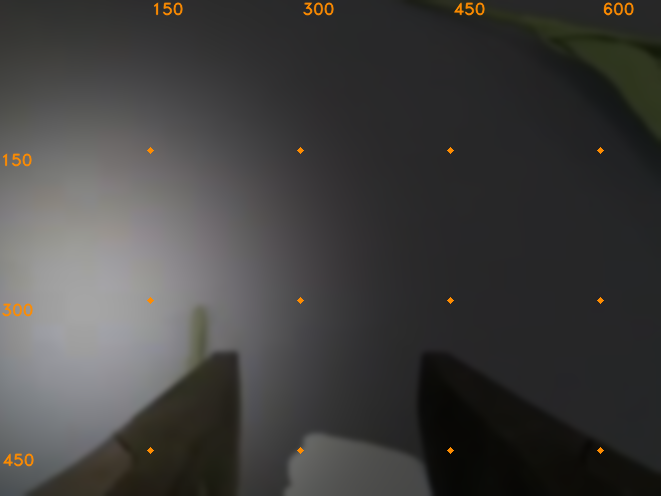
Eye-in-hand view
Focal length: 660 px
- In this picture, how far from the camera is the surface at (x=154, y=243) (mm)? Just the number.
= 314
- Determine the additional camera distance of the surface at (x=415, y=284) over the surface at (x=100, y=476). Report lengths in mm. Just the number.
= 208
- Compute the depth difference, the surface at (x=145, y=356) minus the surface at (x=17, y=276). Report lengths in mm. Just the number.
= -43
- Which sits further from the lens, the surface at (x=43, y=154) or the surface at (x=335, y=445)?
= surface at (x=43, y=154)
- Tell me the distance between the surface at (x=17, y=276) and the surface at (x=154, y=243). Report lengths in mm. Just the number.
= 76
